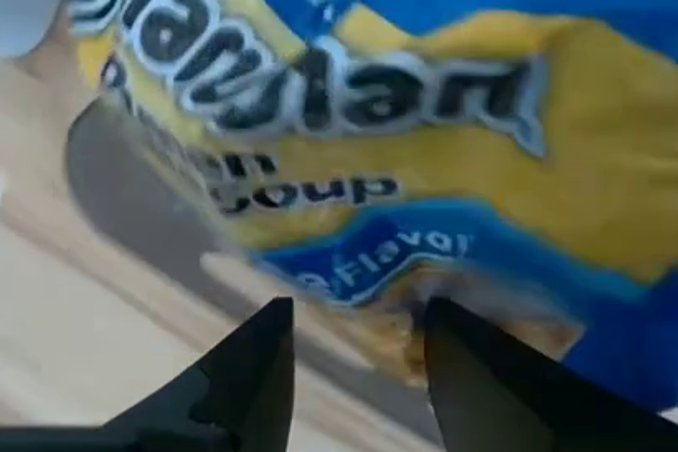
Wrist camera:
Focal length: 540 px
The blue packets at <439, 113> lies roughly 52 mm from the fingertips.
